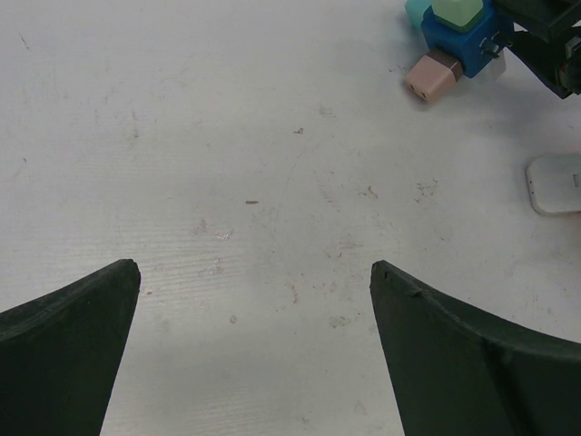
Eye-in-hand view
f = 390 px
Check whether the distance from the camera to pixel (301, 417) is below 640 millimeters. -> yes
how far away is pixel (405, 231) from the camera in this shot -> 415 millimeters
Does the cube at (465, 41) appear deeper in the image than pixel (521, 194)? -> no
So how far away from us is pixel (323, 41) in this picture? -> 441 millimeters
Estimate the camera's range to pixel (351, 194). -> 407 millimeters
